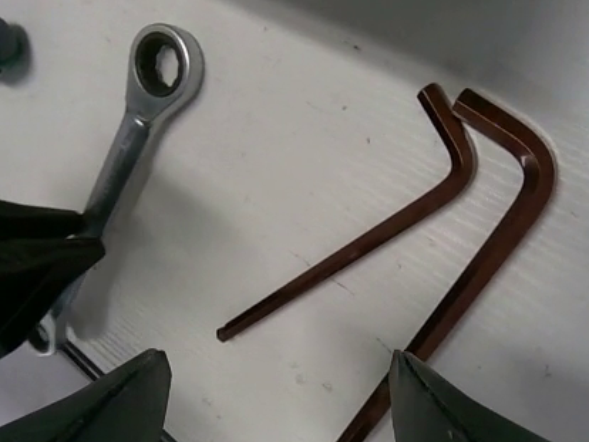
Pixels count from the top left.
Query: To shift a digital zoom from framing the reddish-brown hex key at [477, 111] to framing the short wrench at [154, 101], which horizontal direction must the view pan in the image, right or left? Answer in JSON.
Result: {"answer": "left"}
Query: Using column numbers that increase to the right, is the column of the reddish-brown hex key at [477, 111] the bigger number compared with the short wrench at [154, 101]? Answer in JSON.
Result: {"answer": "yes"}
